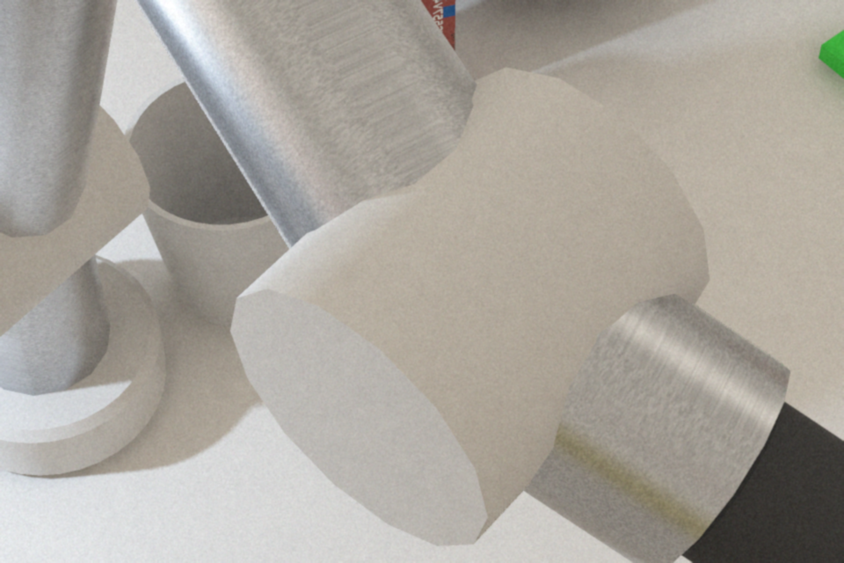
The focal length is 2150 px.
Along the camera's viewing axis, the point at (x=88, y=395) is 0.913 m out.
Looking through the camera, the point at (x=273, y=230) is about 0.905 m away.
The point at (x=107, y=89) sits 1.057 m from the camera.
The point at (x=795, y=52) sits 1.070 m from the camera.
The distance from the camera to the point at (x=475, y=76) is 1.061 m.
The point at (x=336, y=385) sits 0.482 m from the camera.
